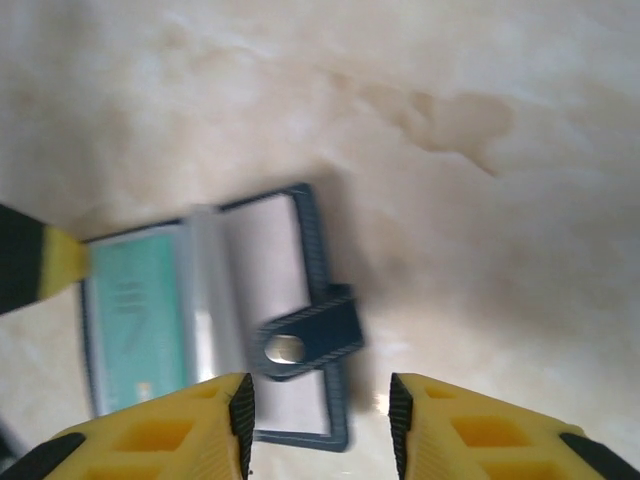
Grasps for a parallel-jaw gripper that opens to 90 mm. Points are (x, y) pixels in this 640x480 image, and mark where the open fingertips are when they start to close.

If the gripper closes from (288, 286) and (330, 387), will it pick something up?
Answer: Yes

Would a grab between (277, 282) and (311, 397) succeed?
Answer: Yes

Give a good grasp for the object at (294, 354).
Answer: [[292, 276], [350, 387]]

